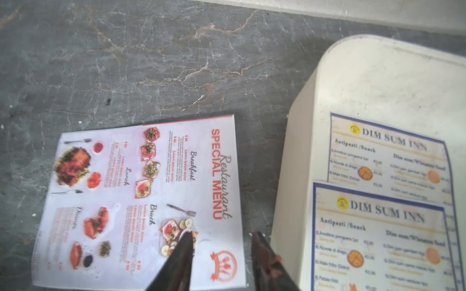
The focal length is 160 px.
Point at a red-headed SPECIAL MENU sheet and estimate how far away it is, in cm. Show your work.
Pixel: (144, 183)
Opposite edges: (42, 215), (239, 201)
Size in pixels = sqrt((239 - 42)^2 + (215 - 201)^2) = 197 px
Real size: about 19.8 cm
Depth = focal length * real size / size in pixels = 160 * 19.8 / 197 = 16.1 cm
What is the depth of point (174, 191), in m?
0.173
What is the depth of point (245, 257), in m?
0.160
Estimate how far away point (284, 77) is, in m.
0.214
